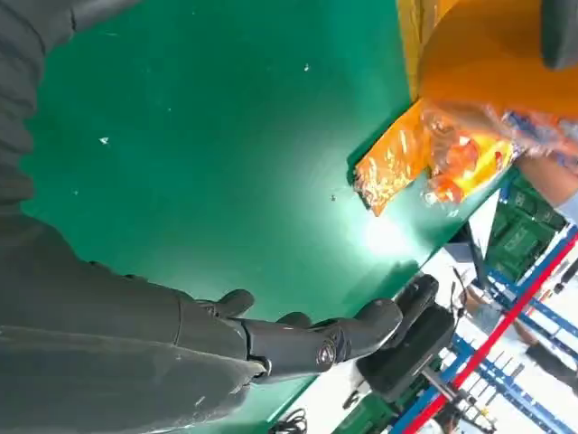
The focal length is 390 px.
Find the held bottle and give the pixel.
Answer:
(550, 63)

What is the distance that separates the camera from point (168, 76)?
24.9 centimetres

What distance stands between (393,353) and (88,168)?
82.5cm

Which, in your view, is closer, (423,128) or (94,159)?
(94,159)

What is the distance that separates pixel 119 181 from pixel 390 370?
2.691 feet

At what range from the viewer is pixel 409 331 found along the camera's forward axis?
0.90 meters

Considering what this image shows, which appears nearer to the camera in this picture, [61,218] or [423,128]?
[61,218]

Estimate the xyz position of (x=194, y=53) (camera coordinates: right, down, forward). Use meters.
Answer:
(-0.060, -0.104, 0.252)

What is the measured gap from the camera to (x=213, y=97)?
279mm

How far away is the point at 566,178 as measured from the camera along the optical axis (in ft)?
2.51

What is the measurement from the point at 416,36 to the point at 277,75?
17.0 cm

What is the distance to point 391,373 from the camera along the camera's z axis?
902 millimetres

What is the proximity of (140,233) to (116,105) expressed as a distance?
107 mm

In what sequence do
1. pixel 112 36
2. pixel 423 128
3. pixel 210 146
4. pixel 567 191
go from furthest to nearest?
pixel 567 191
pixel 423 128
pixel 210 146
pixel 112 36

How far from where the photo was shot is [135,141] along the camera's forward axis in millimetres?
261

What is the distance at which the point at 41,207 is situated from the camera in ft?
0.81

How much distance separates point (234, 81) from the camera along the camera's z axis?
28.2 centimetres

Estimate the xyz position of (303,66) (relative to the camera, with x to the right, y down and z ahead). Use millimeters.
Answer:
(12, -121, 314)
